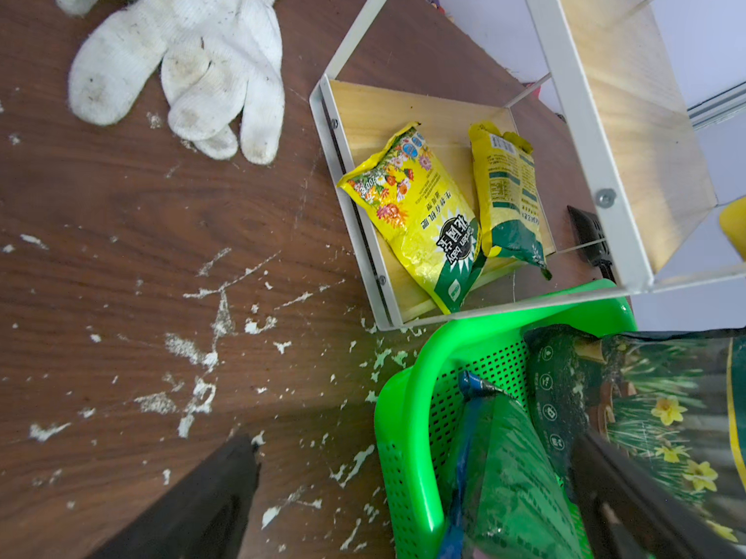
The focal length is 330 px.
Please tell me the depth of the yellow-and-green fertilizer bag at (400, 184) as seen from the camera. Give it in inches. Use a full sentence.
The yellow-and-green fertilizer bag at (400, 184) lies at roughly 10.2 inches from the camera.
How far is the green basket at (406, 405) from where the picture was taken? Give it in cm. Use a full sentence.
Along the camera's viewing axis, the green basket at (406, 405) is 17.8 centimeters out.
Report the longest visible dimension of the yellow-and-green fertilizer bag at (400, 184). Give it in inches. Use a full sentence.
Measured along its longest side, the yellow-and-green fertilizer bag at (400, 184) is about 5.4 inches.
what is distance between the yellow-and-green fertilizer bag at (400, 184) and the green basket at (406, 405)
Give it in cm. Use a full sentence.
Between the yellow-and-green fertilizer bag at (400, 184) and the green basket at (406, 405), the distance is 15.2 centimeters.
